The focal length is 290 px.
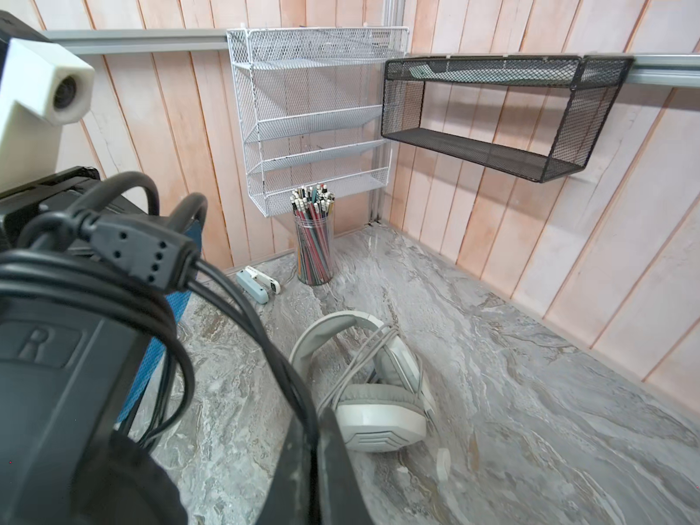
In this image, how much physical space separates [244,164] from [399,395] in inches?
20.71

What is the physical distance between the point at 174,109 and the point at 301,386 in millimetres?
635

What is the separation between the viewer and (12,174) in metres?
0.14

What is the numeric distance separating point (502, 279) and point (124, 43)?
2.665 ft

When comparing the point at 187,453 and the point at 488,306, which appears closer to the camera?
the point at 187,453

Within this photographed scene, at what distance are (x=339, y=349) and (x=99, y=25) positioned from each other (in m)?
0.64

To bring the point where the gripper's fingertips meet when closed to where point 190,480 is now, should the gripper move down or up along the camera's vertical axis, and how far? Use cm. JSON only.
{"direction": "down", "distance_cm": 20.0}

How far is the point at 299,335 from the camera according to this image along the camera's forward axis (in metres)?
0.53

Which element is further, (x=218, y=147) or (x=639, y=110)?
(x=218, y=147)

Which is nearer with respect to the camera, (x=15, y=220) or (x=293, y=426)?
(x=293, y=426)

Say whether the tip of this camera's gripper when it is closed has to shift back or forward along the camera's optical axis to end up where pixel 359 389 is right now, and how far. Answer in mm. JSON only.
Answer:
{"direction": "forward", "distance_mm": 247}

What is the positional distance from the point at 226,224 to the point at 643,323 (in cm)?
78.5

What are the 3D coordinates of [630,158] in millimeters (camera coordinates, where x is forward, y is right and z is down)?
(473, 391, -139)

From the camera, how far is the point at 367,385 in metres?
0.34

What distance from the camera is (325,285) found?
64.0 cm

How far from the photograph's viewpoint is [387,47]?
1.982ft

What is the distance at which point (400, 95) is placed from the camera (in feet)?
2.05

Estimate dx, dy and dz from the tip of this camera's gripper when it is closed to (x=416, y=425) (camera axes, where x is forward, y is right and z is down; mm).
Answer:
(235, 82, 114)

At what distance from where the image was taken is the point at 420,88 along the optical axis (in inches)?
25.44

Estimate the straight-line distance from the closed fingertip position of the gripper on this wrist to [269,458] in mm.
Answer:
343

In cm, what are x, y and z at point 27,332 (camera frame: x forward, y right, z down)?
(7.1, -9.1, 1.9)

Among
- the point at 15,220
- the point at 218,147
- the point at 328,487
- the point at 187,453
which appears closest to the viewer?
the point at 328,487

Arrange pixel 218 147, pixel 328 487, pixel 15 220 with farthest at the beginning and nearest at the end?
1. pixel 218 147
2. pixel 15 220
3. pixel 328 487

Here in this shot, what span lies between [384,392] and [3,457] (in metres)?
0.31

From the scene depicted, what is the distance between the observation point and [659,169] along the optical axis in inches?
17.84

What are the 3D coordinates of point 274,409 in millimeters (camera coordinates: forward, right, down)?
(417, -111, 199)

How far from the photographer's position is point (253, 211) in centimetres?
71.9
